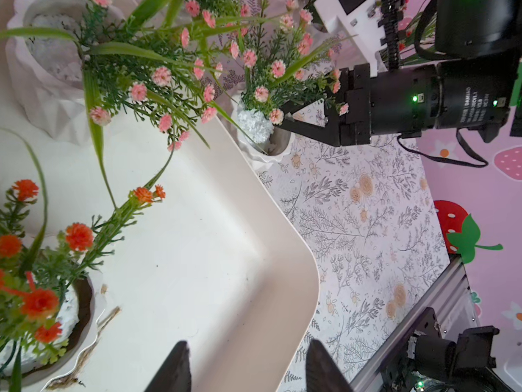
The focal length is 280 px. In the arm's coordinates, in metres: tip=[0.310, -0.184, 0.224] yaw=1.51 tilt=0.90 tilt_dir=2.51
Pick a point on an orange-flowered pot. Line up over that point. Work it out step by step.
Orange-flowered pot: pixel (40, 322)
Where the gripper would land: (126, 297)
Gap right in the picture ≈ -0.061 m
Gap up in the picture ≈ 0.009 m (measured parallel to the ground, though from here the point appears below the landing spot)
Picture right, in the arm's axes = (cos(yaw), sin(yaw)) = (cos(1.51), sin(1.51)) = (0.061, 0.998)
Picture up, in the arm's axes = (-sin(yaw), cos(yaw)) = (-0.998, 0.061)
Move = gap right × picture right + gap up × picture up = -0.061 × (0.061, 0.998) + 0.009 × (-0.998, 0.061) = (-0.013, -0.060) m
New position = tip + move = (0.310, -0.184) + (-0.013, -0.060) = (0.297, -0.244) m
Length of the move = √((-0.013)² + (-0.060)²) = 0.061 m
Lined up to begin with (within 0.02 m)? 0.061 ≥ 0.02, so no
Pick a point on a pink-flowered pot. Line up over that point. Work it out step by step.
Pink-flowered pot: pixel (48, 44)
Where the gripper would land: (126, 297)
Gap right in the picture ≈ -0.081 m
Gap up in the picture ≈ 0.164 m
Picture right, in the arm's axes = (cos(yaw), sin(yaw)) = (cos(1.51), sin(1.51)) = (0.061, 0.998)
Picture up, in the arm's axes = (-sin(yaw), cos(yaw)) = (-0.998, 0.061)
Move = gap right × picture right + gap up × picture up = -0.081 × (0.061, 0.998) + 0.164 × (-0.998, 0.061) = (-0.169, -0.071) m
New position = tip + move = (0.310, -0.184) + (-0.169, -0.071) = (0.141, -0.255) m
Length of the move = √((-0.169)² + (-0.071)²) = 0.183 m
Lined up to begin with (within 0.02 m)? 0.183 ≥ 0.02, so no
